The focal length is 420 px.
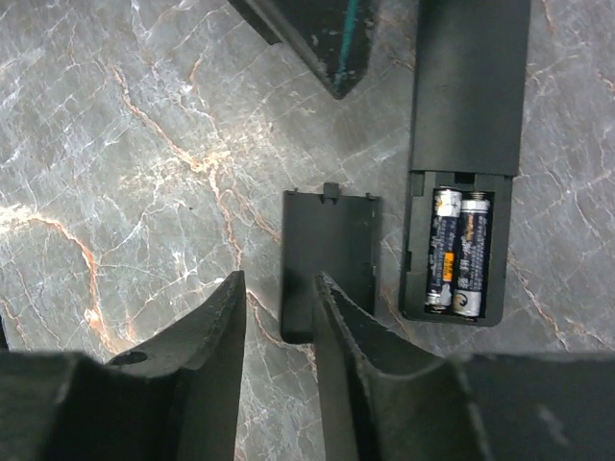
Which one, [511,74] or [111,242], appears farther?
[111,242]

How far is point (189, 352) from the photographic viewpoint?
0.08m

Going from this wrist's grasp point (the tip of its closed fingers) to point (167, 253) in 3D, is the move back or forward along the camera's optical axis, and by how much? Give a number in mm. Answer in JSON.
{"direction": "forward", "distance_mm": 23}

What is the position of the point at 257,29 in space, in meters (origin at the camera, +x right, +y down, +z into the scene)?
(-0.020, -0.078, 0.159)

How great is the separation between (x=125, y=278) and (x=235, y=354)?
0.298 ft

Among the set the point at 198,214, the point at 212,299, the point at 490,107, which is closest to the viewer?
the point at 212,299

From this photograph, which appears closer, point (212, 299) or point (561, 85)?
point (212, 299)

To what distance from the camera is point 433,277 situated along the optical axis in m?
0.15

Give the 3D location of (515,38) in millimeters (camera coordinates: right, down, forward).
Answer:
(73, -68, 151)

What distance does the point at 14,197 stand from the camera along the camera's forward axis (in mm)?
176

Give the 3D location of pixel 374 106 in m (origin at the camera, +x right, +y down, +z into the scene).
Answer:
(0.026, -0.049, 0.166)

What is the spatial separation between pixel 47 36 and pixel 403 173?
6.46 inches

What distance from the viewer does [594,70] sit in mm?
161

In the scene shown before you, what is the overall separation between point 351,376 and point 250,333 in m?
0.11

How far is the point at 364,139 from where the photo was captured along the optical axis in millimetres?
166

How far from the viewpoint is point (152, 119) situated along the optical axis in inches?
6.76

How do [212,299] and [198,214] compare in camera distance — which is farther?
[198,214]

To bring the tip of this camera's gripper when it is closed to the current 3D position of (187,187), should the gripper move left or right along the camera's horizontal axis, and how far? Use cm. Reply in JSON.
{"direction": "left", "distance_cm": 4.0}

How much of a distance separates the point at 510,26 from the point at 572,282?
97 millimetres

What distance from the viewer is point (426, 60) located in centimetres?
15.2

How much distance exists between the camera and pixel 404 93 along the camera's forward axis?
0.17 meters

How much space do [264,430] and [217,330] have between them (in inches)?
3.96

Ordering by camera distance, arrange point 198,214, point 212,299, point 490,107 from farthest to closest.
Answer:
point 198,214
point 490,107
point 212,299

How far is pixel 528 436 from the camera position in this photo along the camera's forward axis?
0.03m

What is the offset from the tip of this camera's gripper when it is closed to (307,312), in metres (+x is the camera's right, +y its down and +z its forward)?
(0.010, 0.015, 0.015)

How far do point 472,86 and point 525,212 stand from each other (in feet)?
0.17

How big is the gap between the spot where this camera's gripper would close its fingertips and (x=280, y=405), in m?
0.06
